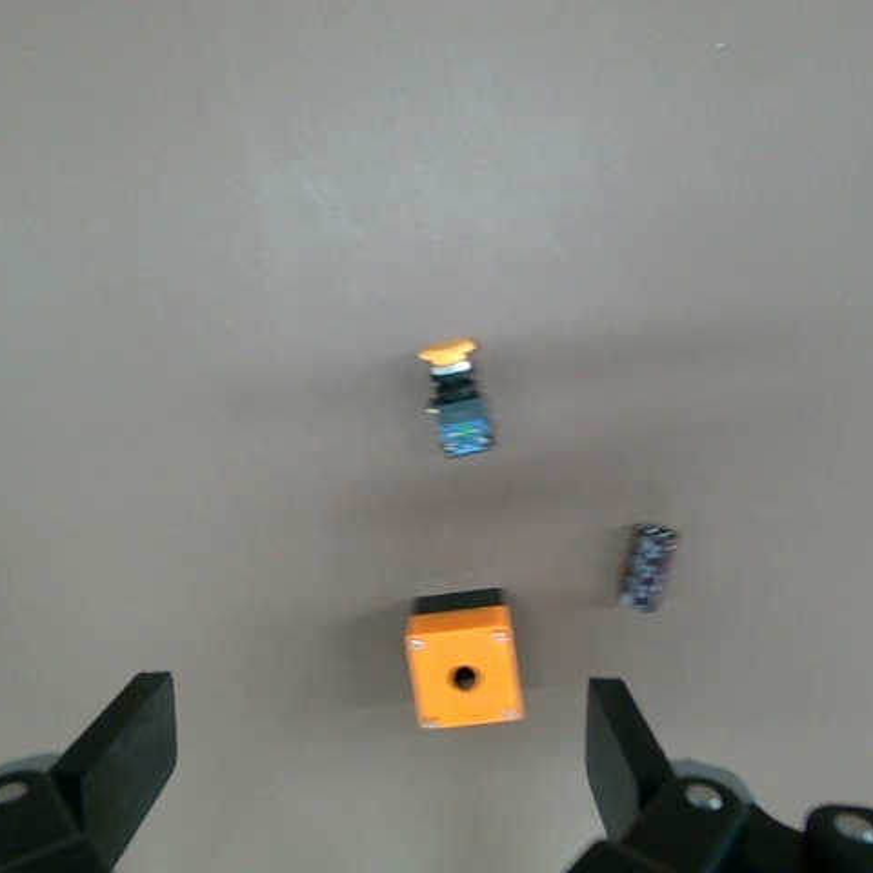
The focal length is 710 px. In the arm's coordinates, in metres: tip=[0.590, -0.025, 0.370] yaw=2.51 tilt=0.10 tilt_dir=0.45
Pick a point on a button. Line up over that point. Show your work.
Button: at (459, 401)
Where the gripper would land: (437, 423)
Gap right in the image ~ 0.015 m
Gap up in the image ~ 0.015 m
Image right, in the arm's axes = (cos(yaw), sin(yaw)) = (cos(2.51), sin(2.51)) = (-0.807, 0.590)
Image up, in the arm's axes = (-sin(yaw), cos(yaw)) = (-0.590, -0.807)
Move = gap right * image right + gap up * image up = 0.015 * (-0.807, 0.590) + 0.015 * (-0.590, -0.807) = (-0.021, -0.003) m
Goal = tip + move = (0.590, -0.025) + (-0.021, -0.003) = (0.569, -0.028) m
Length of the move = sqrt((-0.021)**2 + (-0.003)**2) = 0.021 m
Lined up already (within 0.02 m)? 0.021 >= 0.02, so no
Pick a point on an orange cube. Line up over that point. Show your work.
Orange cube: at (466, 666)
Where the gripper would land: (437, 423)
Gap right in the image ~ 0.020 m
Gap up in the image ~ -0.180 m
Image right, in the arm's axes = (cos(yaw), sin(yaw)) = (cos(2.51), sin(2.51)) = (-0.807, 0.590)
Image up, in the arm's axes = (-sin(yaw), cos(yaw)) = (-0.590, -0.807)
Move = gap right * image right + gap up * image up = 0.020 * (-0.807, 0.590) + (-0.180) * (-0.590, -0.807) = (0.090, 0.157) m
Goal = tip + move = (0.590, -0.025) + (0.090, 0.157) = (0.680, 0.132) m
Length of the move = sqrt(0.090**2 + 0.157**2) = 0.181 m
Lined up already (within 0.02 m)? 0.181 >= 0.02, so no
